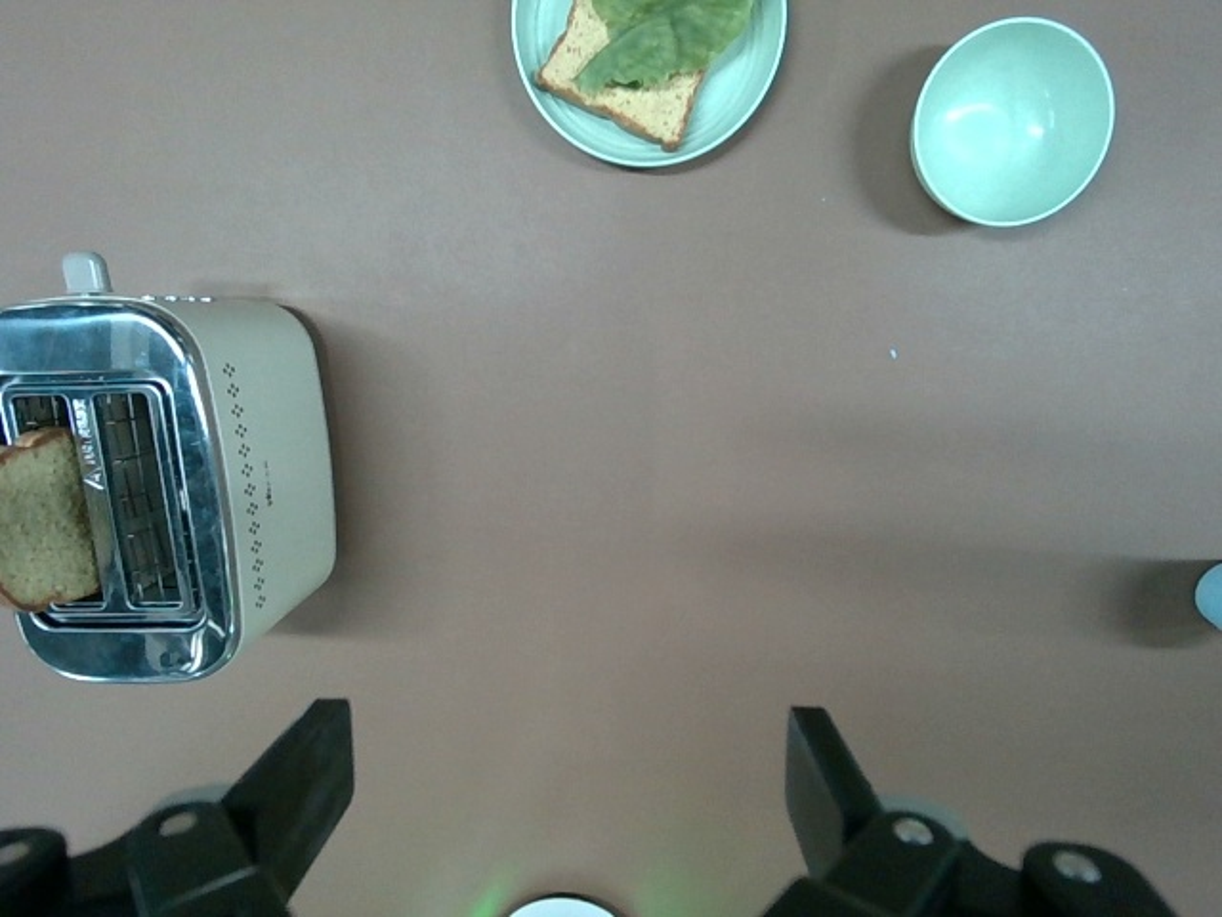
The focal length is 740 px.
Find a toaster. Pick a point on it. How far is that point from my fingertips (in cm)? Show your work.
Where the fingertips would meet: at (570, 746), depth: about 16.4 cm
Toaster: at (188, 396), depth: about 45.0 cm
Forward = object depth - fingertip depth = 45.0 - 16.4 = 28.6 cm
Right of the fingertips: about -25.2 cm
Down from the fingertips: about -10.5 cm
Straight-line distance = sqrt(forward^2 + right^2 + down^2) = sqrt(28.6^2 + (-25.2)^2 + (-10.5)^2) = 39.5 cm
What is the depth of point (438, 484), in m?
0.634
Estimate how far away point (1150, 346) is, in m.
0.581
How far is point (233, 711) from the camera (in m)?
0.690
